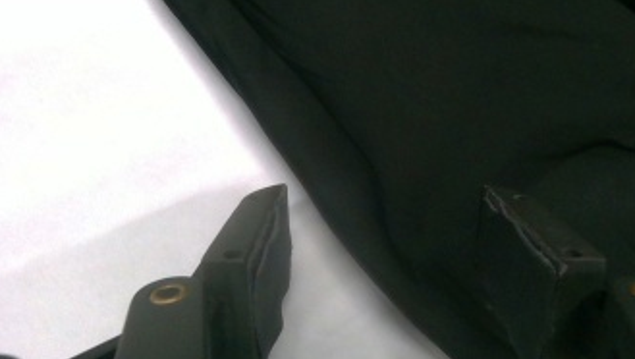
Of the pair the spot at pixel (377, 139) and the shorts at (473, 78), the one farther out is the shorts at (473, 78).
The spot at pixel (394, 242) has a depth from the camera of 0.106 m.
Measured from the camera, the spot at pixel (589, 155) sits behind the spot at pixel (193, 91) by 0.029 m.
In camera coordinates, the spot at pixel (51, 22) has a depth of 0.122 m.
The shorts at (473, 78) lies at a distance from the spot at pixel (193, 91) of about 0.095 m.
